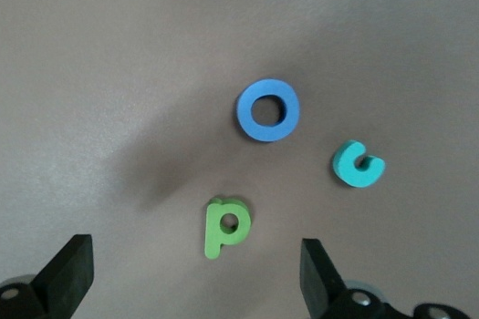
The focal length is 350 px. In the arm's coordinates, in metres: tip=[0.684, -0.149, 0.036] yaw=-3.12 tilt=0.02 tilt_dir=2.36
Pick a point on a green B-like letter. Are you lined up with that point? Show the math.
Green B-like letter: at (221, 235)
Where the gripper would land: (200, 224)
Gap right in the picture ≈ 0.012 m
Gap up in the picture ≈ -0.003 m
Picture right, in the arm's axes = (cos(yaw), sin(yaw)) = (cos(-3.12), sin(-3.12)) = (-1.000, -0.022)
Picture up, in the arm's axes = (-sin(yaw), cos(yaw)) = (0.022, -1.000)
Move = gap right × picture right + gap up × picture up = 0.012 × (-1.000, -0.022) + (-0.003) × (0.022, -1.000) = (-0.012, 0.003) m
Target = tip + move = (0.684, -0.149) + (-0.012, 0.003) = (0.672, -0.146) m
Distance to move = √((-0.012)² + 0.003²) = 0.012 m
Lined up (within 0.02 m)? 0.012 < 0.02, so yes
